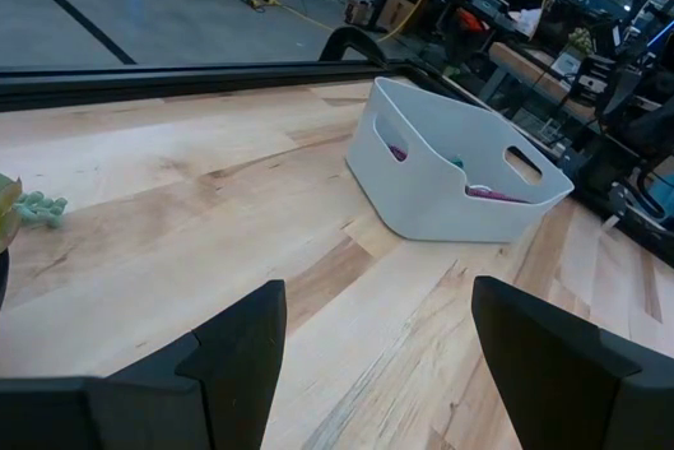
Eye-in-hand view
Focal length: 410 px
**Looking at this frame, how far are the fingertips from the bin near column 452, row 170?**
21.6 cm

